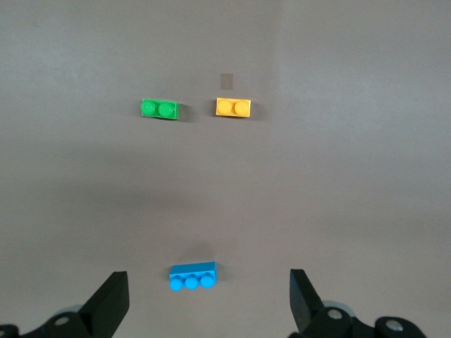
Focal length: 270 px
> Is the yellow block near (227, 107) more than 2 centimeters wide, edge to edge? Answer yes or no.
Yes
